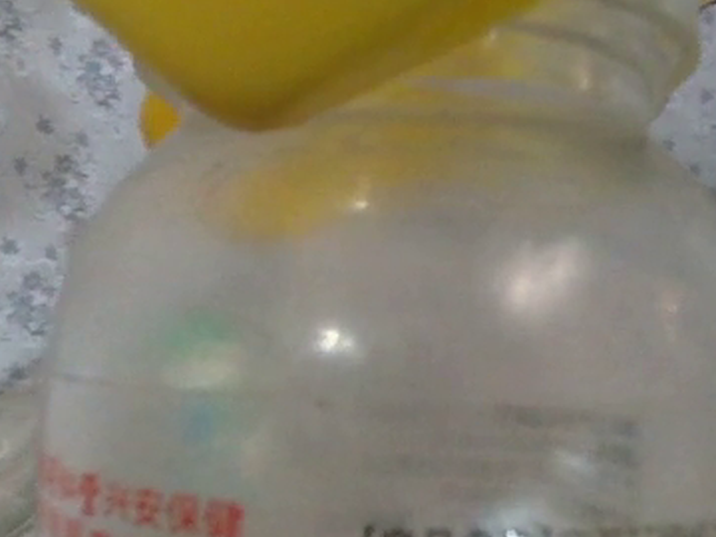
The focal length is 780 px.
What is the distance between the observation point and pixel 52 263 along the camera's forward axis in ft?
1.876

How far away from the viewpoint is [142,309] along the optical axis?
0.050 metres

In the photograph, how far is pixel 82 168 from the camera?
58.3cm

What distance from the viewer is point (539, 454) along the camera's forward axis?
4.4 centimetres

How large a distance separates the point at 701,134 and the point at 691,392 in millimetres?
707

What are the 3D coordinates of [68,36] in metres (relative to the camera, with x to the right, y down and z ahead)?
(-0.201, -0.160, 0.559)

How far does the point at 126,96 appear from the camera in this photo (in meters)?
0.607

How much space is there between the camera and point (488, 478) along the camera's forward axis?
0.141 ft

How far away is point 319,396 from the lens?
4.4 cm

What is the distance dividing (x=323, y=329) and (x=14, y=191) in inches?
21.59

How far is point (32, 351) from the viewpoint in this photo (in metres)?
0.566

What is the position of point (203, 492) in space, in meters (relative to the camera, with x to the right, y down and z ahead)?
(-0.009, 0.013, 0.045)

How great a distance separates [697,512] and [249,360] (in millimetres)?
30

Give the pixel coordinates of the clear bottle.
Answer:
(412, 452)
